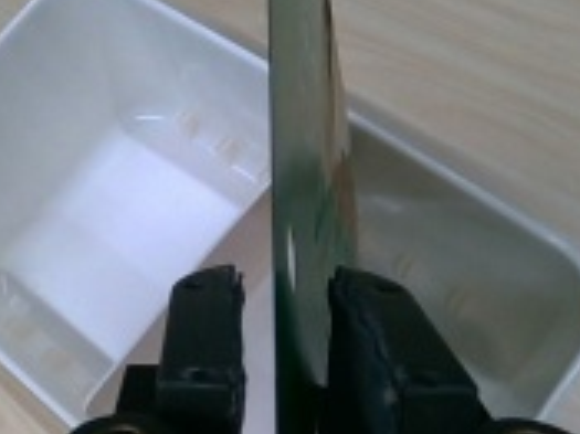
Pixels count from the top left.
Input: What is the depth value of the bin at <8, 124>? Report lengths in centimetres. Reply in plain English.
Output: The bin at <8, 124> is at a depth of 29.4 centimetres.
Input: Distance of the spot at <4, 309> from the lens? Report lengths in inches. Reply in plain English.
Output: Along the camera's viewing axis, the spot at <4, 309> is 12.2 inches out.
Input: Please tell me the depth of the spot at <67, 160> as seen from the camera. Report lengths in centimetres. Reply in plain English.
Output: The distance between the lens and the spot at <67, 160> is 33.9 centimetres.
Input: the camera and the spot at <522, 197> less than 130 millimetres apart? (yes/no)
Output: no
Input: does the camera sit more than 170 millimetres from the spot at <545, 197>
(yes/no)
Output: yes
